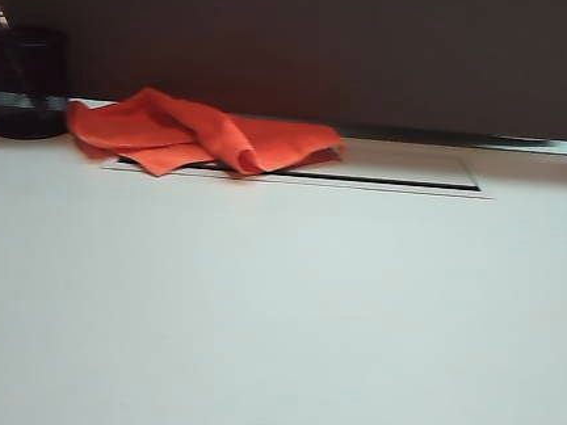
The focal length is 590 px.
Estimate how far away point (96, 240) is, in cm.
46.5
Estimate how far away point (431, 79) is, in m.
0.701
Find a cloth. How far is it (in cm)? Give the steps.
Pixel: (166, 131)
Edge pixels: (68, 113), (298, 163)
Size in the image = sqrt((298 - 68)^2 + (163 - 113)^2) = 235 px
Physical size: about 25.8 cm
Depth = focal length * physical size / size in the image = 590 * 25.8 / 235 = 64.8 cm
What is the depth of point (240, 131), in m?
0.612
